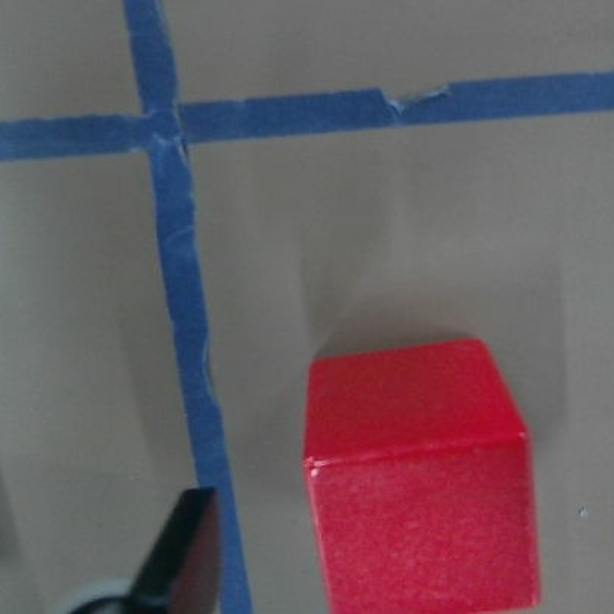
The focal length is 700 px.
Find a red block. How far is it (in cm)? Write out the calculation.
Location: (416, 443)
Endpoints: (307, 489), (531, 471)
Span in pixels = sqrt((531 - 307)^2 + (489 - 471)^2) = 225 px
Physical span ≈ 4.9 cm
Distance = focal length * physical span / span in pixels = 700 * 4.9 / 225 = 15.2 cm
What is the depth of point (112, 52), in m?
0.168
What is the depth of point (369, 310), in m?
0.191
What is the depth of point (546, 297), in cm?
19.2
